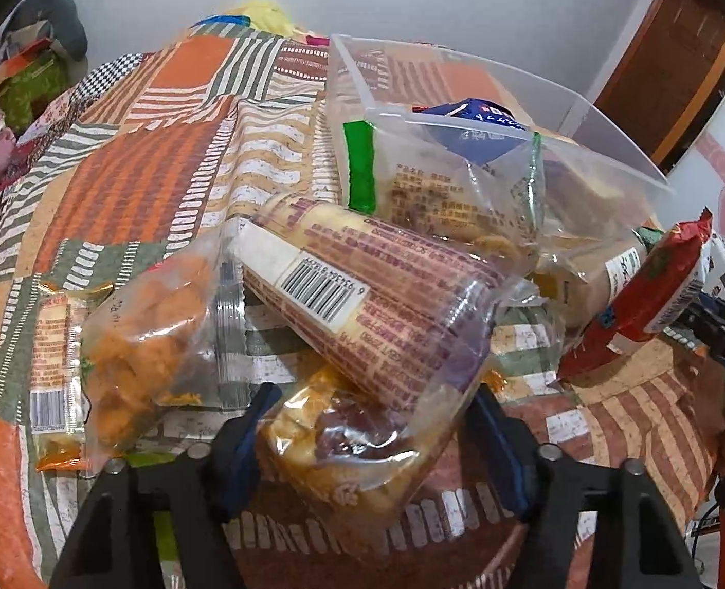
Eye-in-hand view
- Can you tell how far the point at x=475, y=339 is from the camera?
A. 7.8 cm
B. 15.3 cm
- A.
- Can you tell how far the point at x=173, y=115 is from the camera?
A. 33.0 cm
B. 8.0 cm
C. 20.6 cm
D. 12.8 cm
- A.
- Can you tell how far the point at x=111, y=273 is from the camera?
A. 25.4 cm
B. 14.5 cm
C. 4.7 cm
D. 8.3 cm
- B.
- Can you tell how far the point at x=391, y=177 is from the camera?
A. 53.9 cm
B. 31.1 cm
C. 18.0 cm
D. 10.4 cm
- D.
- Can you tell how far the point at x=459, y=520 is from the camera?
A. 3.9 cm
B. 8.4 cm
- B.
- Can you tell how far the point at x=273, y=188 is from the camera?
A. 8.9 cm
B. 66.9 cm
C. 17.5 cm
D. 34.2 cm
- C.
